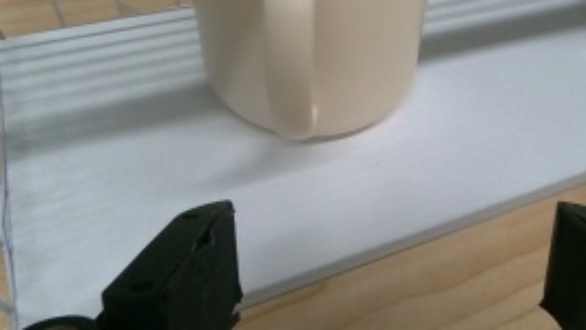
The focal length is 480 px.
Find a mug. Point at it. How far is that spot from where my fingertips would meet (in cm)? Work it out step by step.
Where the fingertips would meet: at (386, 238), depth ≈ 11.4 cm
Mug: at (310, 5), depth ≈ 11.2 cm
Forward = object depth - fingertip depth = 11.2 - 11.4 = -0.2 cm
Right of the fingertips ≈ -1.8 cm
Down from the fingertips ≈ -5.4 cm
Straight-line distance = √(forward² + right² + down²) = √((-0.2)² + (-1.8)² + (-5.4)²) = 5.7 cm
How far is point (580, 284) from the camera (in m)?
0.089
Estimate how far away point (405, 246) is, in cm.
17.0
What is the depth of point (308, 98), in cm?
12.8
